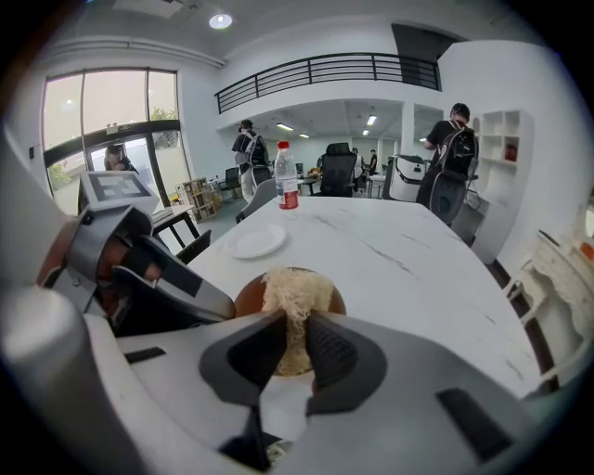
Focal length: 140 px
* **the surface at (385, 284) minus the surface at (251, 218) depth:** -0.27 m.
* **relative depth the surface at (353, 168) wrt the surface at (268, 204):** 1.03 m.
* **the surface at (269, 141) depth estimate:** 4.74 m.
